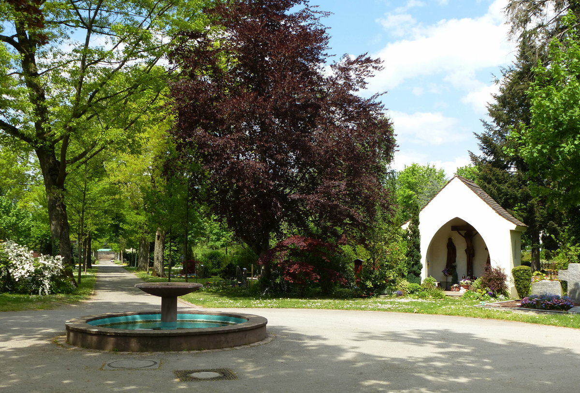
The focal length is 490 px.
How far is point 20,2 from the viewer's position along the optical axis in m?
7.92

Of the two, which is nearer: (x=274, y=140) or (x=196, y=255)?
(x=274, y=140)

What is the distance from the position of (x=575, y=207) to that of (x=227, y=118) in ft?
65.8

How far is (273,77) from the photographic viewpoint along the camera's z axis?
20531 mm

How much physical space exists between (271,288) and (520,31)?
18023 mm

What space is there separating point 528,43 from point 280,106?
1497cm

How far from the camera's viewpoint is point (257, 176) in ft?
63.0

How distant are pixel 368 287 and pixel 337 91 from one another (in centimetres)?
902

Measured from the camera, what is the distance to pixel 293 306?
17500 mm

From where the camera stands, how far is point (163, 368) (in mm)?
7270

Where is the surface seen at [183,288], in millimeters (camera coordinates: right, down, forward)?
(-2087, 1793, 9547)

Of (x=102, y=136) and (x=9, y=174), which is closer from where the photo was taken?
(x=102, y=136)

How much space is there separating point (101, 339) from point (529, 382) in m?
6.88

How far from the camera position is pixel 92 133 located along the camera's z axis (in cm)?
2303

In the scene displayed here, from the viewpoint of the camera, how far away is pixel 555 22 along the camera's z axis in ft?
83.7

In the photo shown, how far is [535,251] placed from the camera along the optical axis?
33.5 meters

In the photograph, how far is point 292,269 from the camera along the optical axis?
65.6 ft

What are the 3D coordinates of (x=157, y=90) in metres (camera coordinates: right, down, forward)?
(-5.76, -4.62, 21.23)

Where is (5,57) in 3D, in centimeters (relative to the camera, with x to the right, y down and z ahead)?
(-1055, -515, 1806)

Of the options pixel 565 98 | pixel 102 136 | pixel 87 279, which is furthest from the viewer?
pixel 87 279

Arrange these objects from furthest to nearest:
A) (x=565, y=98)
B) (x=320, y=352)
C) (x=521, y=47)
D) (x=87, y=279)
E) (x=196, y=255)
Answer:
(x=196, y=255) → (x=87, y=279) → (x=521, y=47) → (x=565, y=98) → (x=320, y=352)

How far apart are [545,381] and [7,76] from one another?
19.9 metres

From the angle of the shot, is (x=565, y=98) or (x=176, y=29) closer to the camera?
(x=565, y=98)
